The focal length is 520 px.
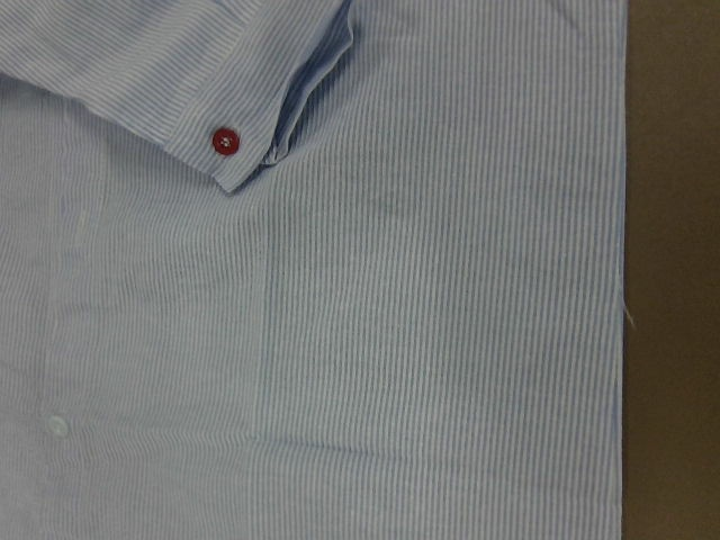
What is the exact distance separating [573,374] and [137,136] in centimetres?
23.7

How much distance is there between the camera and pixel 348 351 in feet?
0.765

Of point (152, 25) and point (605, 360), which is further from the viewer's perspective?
point (152, 25)

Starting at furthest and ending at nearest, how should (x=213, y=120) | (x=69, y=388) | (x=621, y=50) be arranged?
1. (x=69, y=388)
2. (x=213, y=120)
3. (x=621, y=50)

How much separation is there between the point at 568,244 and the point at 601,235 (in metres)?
0.013

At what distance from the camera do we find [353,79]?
233mm

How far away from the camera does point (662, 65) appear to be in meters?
0.204

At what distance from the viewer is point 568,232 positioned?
20.9 cm

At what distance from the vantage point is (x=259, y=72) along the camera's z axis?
241 mm

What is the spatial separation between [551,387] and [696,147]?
0.109m

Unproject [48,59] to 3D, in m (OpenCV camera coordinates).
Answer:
(-0.165, -0.111, 0.274)

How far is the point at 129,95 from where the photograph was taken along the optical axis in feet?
0.827

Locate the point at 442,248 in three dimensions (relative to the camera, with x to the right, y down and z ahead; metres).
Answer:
(0.035, -0.009, 0.223)

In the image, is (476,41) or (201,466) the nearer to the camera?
(476,41)

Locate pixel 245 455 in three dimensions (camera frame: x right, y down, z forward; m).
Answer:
(-0.054, 0.087, 0.242)

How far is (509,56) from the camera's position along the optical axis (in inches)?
8.55

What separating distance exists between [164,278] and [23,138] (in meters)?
0.124

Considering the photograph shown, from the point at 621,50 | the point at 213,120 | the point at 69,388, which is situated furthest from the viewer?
the point at 69,388

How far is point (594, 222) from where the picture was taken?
0.679 feet

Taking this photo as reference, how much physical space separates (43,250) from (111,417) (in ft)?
0.327

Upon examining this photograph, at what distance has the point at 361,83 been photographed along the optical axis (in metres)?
0.232

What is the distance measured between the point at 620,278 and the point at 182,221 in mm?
200

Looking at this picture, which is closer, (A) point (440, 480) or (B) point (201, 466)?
(A) point (440, 480)
